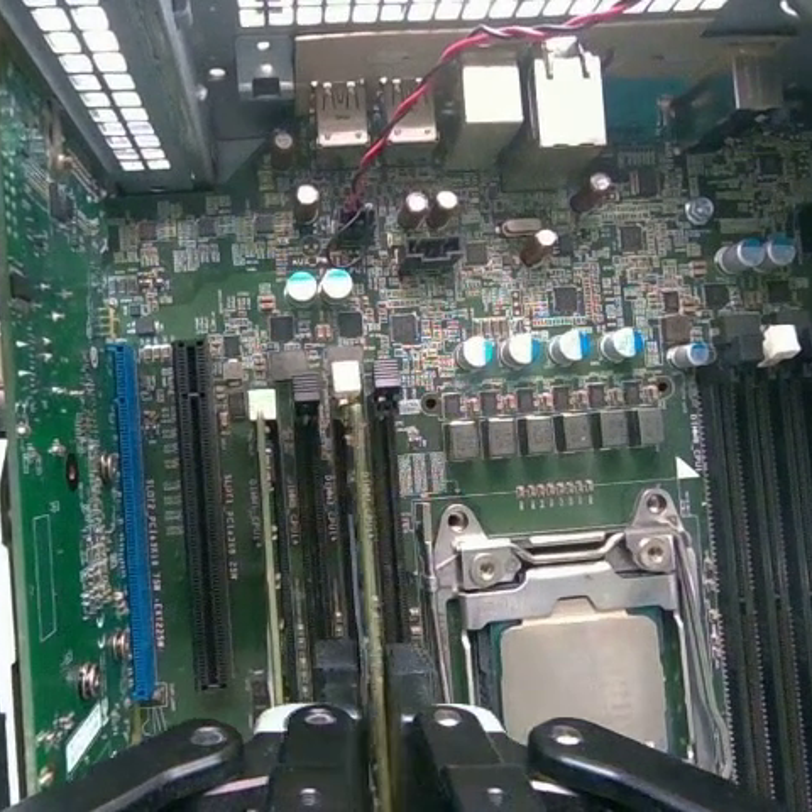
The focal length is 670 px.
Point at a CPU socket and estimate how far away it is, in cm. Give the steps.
Position in the image: (574, 643)
Opposite edges: (435, 650), (705, 630)
Apparent size = √((705 − 435)² + (650 − 630)²) = 271 px
Physical size ≈ 7.5 cm
Distance from the camera = focal length × physical size ÷ apparent size = 670 × 7.5 ÷ 271 = 18.5 cm
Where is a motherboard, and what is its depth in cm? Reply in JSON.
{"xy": [499, 288], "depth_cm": 18.6}
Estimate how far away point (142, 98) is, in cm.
13.7
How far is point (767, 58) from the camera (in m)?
0.168
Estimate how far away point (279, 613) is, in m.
0.173
